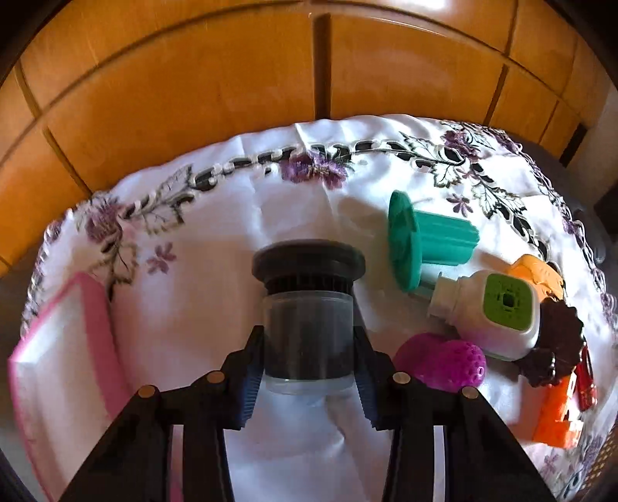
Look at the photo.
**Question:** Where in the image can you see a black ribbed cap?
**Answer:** (308, 260)

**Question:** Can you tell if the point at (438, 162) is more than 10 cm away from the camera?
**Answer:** Yes

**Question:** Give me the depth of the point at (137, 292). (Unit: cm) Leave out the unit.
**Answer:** 14.4

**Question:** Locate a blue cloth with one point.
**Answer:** Not in this picture

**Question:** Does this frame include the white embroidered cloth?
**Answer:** Yes

